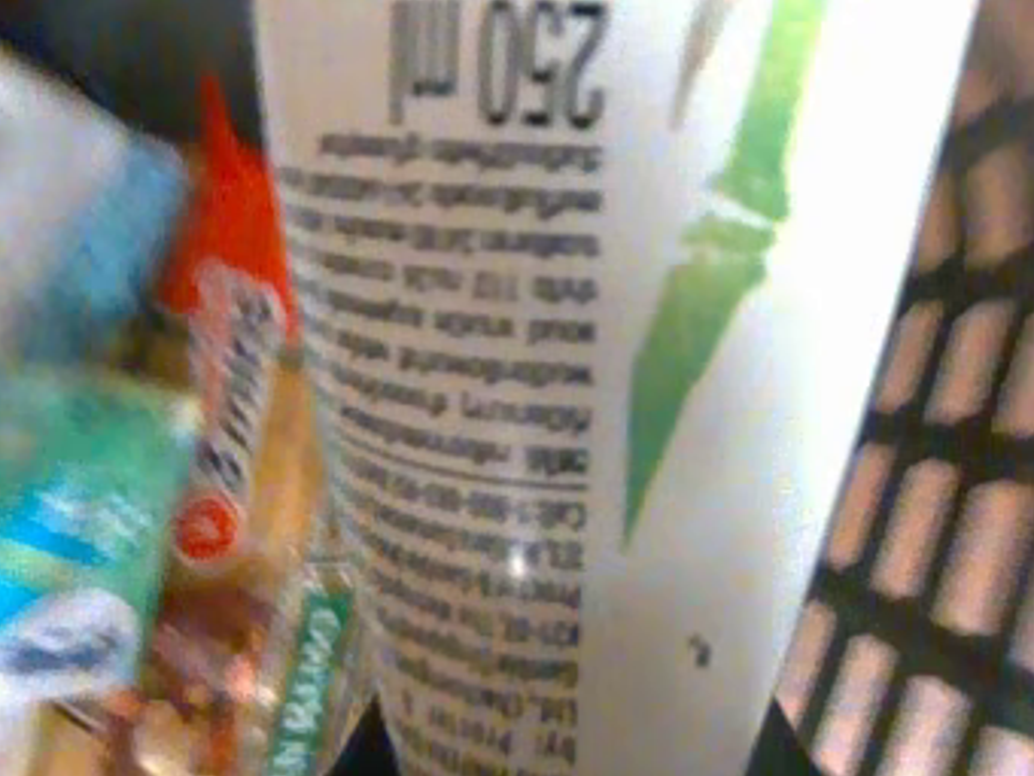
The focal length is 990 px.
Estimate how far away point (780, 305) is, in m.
0.063
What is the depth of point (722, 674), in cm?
6.6
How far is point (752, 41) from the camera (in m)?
0.060
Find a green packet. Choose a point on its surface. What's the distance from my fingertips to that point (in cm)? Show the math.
Where the fingertips would meet: pixel (571, 628), depth ~ 9.5 cm
Green packet: pixel (41, 564), depth ~ 22.3 cm
Forward = object depth - fingertip depth = 22.3 - 9.5 = 12.8 cm
Right of the fingertips ~ -12.2 cm
Down from the fingertips ~ 3.1 cm
Distance = sqrt(forward**2 + right**2 + down**2) = sqrt(12.8**2 + (-12.2)**2 + 3.1**2) = 18.0 cm
